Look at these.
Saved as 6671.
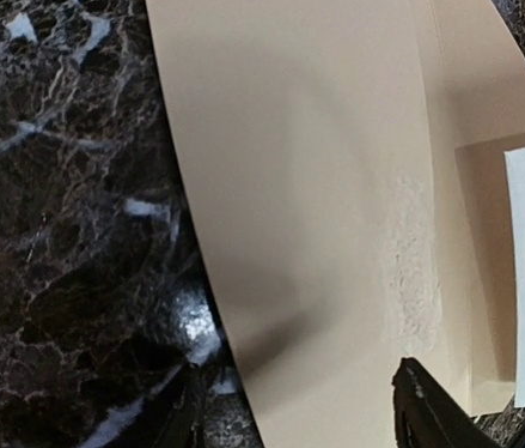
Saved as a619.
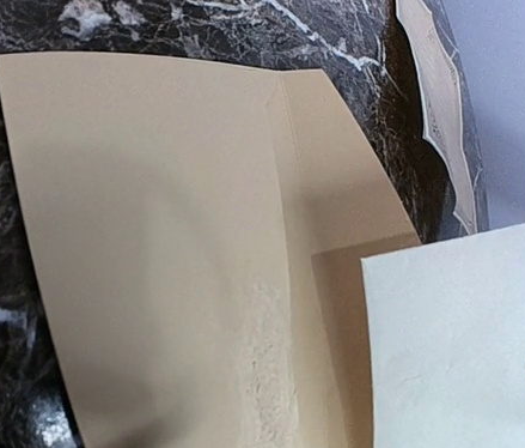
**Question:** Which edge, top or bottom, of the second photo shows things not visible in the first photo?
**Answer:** top

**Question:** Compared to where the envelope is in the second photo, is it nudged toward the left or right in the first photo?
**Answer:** right

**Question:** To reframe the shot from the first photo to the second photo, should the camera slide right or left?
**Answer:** right

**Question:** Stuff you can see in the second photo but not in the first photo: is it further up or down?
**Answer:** up

